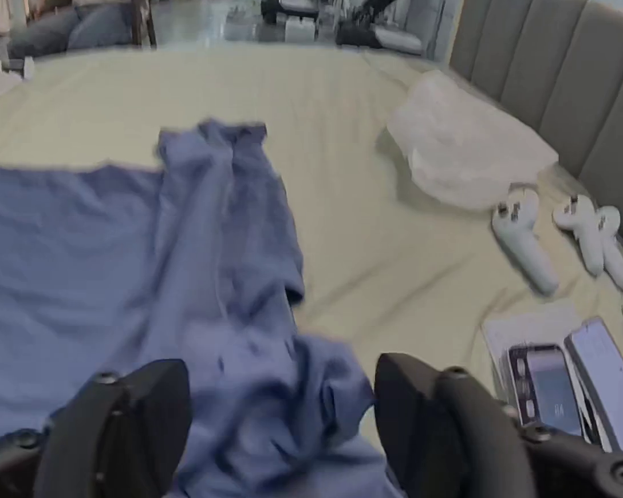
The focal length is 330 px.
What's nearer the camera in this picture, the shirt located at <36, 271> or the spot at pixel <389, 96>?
The shirt located at <36, 271>.
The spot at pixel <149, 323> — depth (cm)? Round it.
Approx. 23 centimetres.
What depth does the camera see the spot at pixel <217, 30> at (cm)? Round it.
Approx. 304 centimetres.
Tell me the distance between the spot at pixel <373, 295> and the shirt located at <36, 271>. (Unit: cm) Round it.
Approx. 32 centimetres.
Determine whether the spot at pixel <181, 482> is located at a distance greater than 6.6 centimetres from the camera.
Yes.
